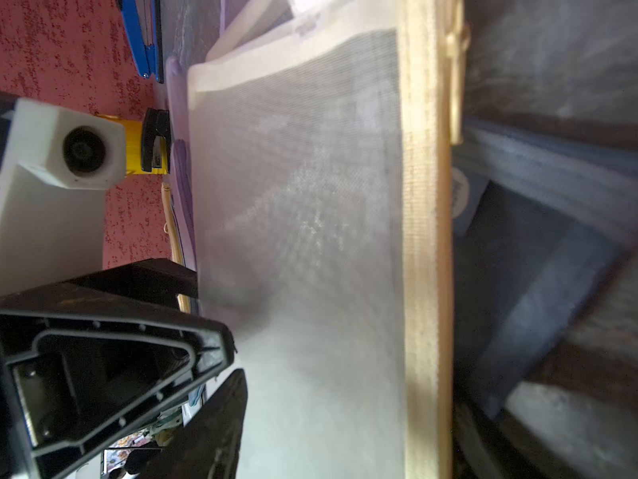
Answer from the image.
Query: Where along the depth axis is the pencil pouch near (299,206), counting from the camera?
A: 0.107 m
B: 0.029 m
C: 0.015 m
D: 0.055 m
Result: A
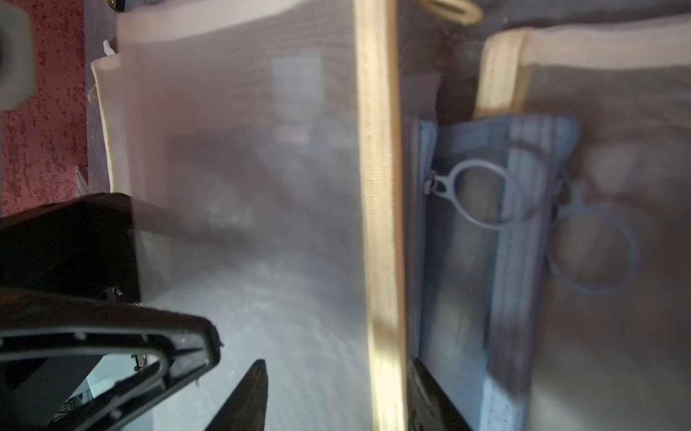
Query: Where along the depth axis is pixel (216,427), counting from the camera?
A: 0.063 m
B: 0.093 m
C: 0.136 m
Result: A
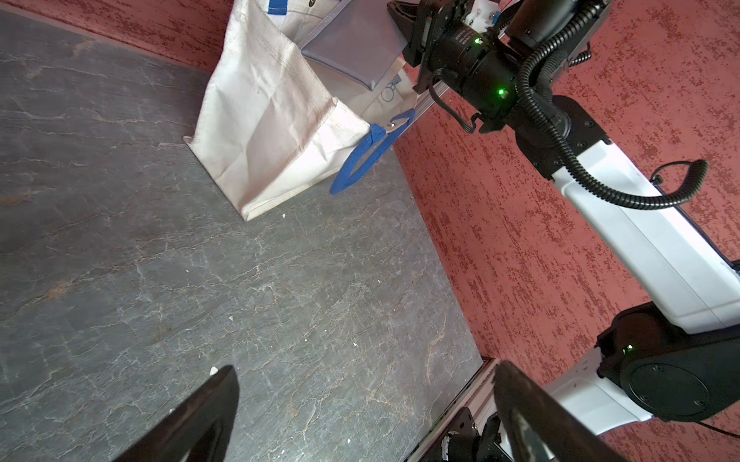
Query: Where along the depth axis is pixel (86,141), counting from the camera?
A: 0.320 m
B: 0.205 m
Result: A
